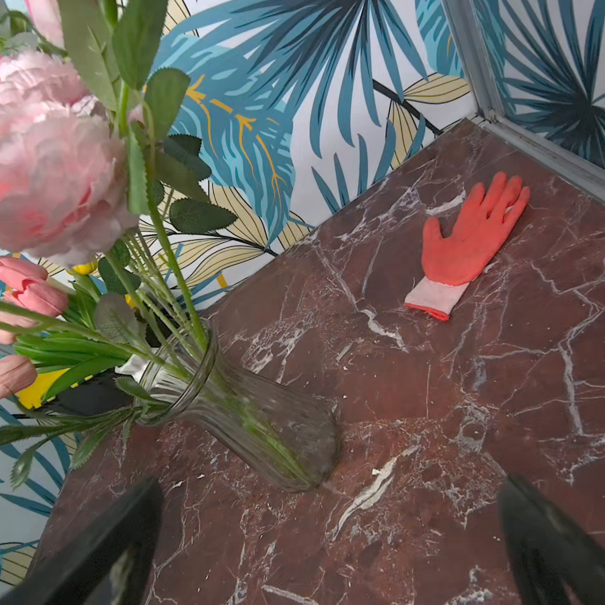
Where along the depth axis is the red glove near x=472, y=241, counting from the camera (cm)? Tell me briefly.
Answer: 46.4 cm.
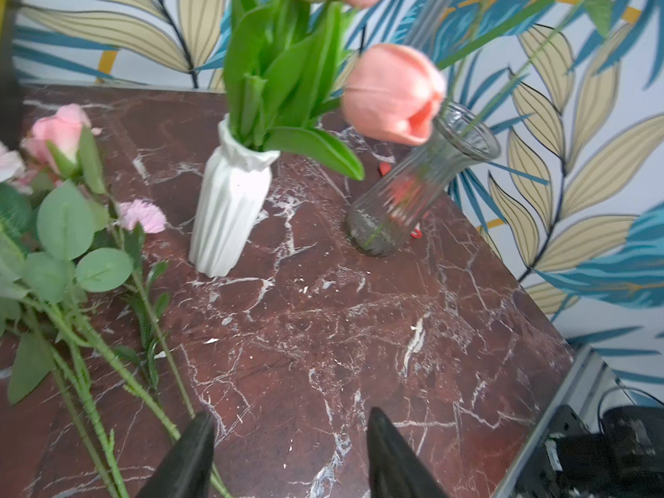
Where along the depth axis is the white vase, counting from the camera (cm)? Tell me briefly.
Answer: 27.1 cm.
